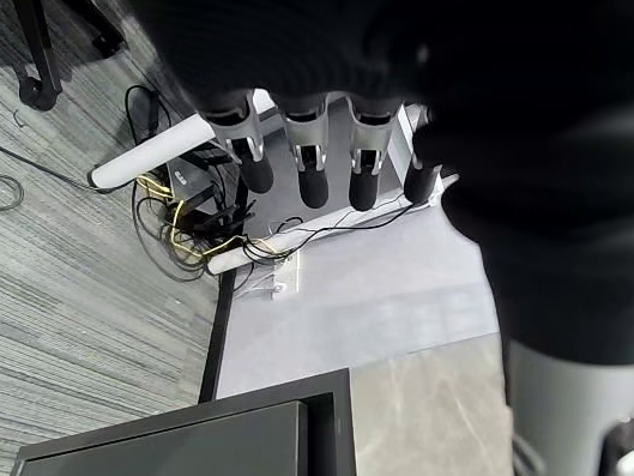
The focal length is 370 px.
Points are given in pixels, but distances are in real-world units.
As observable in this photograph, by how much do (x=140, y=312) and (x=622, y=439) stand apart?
93.6 cm

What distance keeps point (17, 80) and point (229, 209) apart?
21.04 inches

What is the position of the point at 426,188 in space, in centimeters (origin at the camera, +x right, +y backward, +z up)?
(4.8, -16.4, 2.2)

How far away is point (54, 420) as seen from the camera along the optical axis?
646 mm

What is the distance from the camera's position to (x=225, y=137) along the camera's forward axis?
0.438ft

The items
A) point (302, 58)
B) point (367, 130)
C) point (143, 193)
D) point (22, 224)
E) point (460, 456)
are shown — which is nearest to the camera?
point (302, 58)

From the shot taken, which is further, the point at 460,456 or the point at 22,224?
the point at 22,224

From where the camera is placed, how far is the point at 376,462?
0.826 ft

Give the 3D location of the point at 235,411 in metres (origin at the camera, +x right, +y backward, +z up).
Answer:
(-0.073, -0.335, -0.156)

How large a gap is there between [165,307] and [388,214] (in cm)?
60.1

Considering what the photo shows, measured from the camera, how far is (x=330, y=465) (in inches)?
10.57

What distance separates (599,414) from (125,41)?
129.6 centimetres

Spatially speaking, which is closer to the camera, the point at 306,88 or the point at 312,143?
the point at 306,88

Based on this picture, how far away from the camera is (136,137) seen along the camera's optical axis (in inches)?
41.38

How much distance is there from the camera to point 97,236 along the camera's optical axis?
0.842 meters

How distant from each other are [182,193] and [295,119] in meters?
0.975

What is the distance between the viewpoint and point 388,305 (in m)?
0.854

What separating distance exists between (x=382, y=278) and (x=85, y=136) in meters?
0.758

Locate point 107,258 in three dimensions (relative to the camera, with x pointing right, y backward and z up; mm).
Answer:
(-449, -845, -46)

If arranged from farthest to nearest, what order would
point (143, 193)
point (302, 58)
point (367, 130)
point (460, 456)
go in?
point (143, 193) → point (460, 456) → point (367, 130) → point (302, 58)

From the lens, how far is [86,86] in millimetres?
955

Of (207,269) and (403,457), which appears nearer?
(403,457)

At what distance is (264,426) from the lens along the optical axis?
0.310 metres
